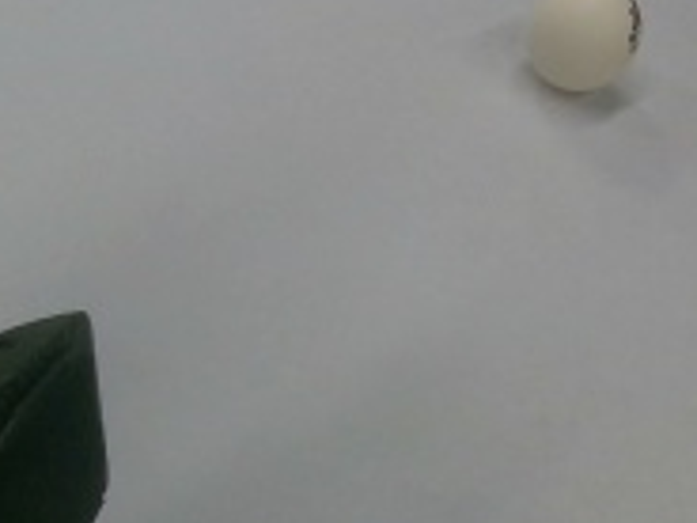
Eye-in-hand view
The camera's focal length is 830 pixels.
Need depth of the spot at (142, 217) from the camera. (in cm)
=> It's roughly 23.8 centimetres from the lens.
Need depth of the spot at (126, 225) from the camera. (in cm)
=> It's roughly 23.5 centimetres from the lens.
Need depth of the spot at (289, 191) from the camera. (in cm)
=> It's roughly 25.2 centimetres from the lens.
Need depth of the spot at (187, 411) from the camera. (in cm)
=> It's roughly 20.0 centimetres from the lens.
Need depth of the spot at (92, 142) from the camera. (in cm)
=> It's roughly 25.5 centimetres from the lens.
Need depth of the spot at (13, 244) from the camera. (in cm)
=> It's roughly 22.6 centimetres from the lens.
How far back from the lens is the spot at (145, 267) in cm?
=> Somewhere near 22.7 centimetres.
how far between the spot at (13, 244) and the spot at (126, 225)
(in cm)
=> Estimated: 3.0 centimetres.
